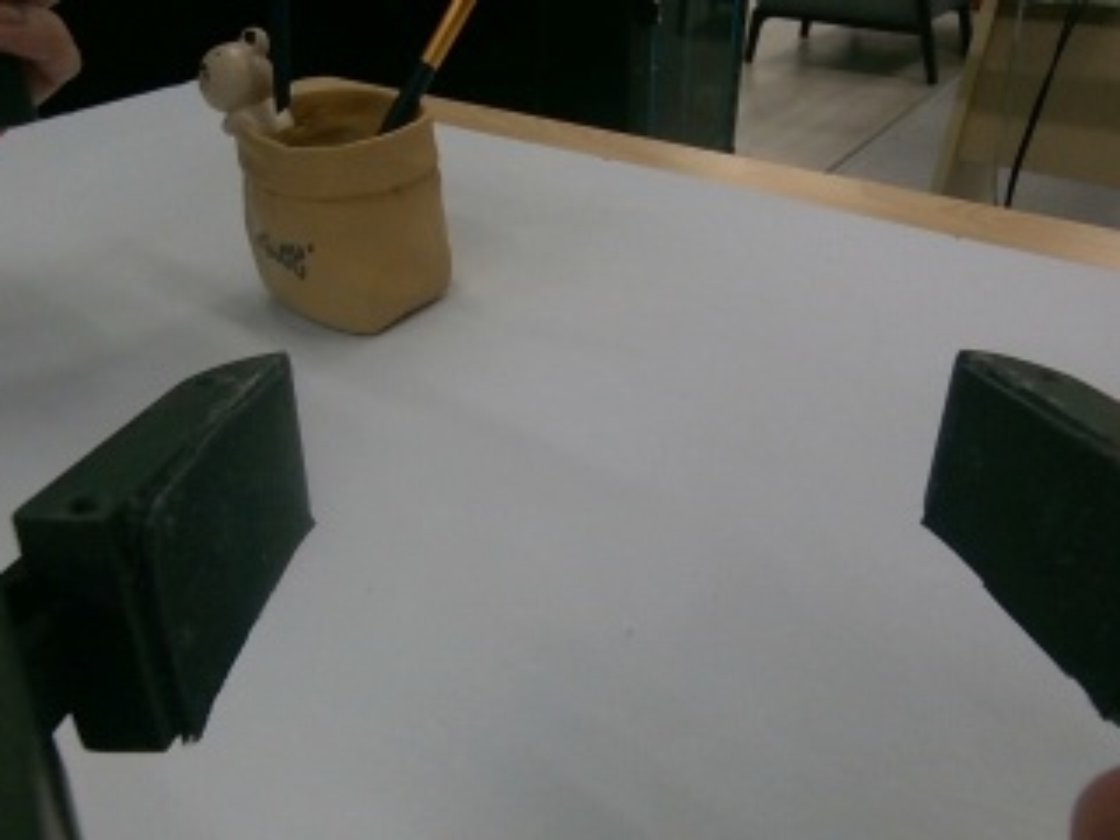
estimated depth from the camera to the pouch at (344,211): 27.2cm
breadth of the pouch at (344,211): 7.7cm
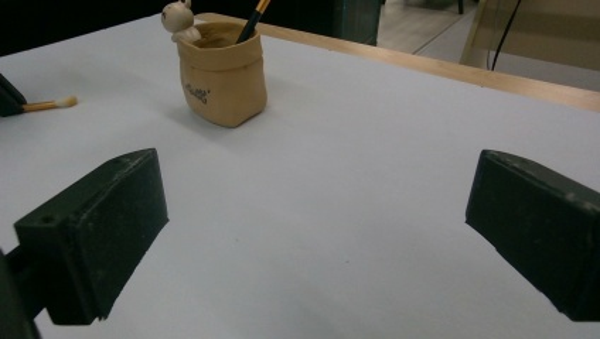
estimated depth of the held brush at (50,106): 33.6cm
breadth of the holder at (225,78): 7.4cm
